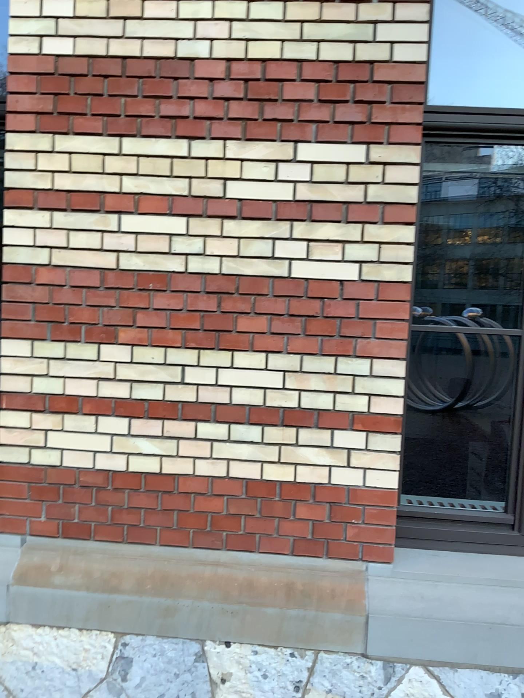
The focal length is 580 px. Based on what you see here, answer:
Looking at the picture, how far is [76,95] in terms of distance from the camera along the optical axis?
2.17 meters

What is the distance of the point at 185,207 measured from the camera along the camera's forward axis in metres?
2.16

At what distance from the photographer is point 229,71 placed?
6.96 ft

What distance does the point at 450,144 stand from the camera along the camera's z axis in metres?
2.25

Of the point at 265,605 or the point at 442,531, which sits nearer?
the point at 265,605

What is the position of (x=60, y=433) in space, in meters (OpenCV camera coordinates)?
(-0.78, 0.36, 2.24)

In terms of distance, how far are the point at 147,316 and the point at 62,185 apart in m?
0.59

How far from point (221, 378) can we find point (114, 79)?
118 cm

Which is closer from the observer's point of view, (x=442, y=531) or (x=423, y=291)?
(x=423, y=291)

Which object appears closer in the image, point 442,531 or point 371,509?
point 371,509

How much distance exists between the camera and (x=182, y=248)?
2.17 metres

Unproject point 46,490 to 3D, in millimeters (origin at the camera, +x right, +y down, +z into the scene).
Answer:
(-836, 583, 2260)

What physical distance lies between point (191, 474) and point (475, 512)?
1219 millimetres

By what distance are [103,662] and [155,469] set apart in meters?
0.74

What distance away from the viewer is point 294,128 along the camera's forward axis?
6.97 feet

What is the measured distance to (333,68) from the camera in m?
2.10

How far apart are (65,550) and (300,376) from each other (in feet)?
3.72

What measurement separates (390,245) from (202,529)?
50.6 inches

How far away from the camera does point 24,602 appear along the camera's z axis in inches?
86.5

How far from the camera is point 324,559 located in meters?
2.21

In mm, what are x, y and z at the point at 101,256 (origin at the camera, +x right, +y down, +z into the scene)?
(-605, -322, 2193)
